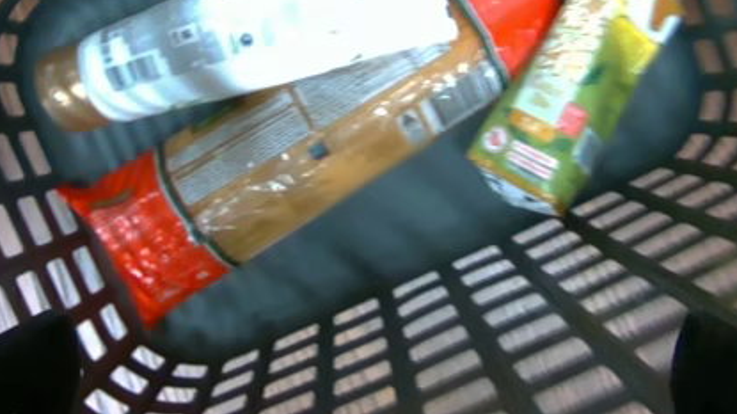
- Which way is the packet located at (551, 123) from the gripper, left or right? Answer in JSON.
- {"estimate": "right"}
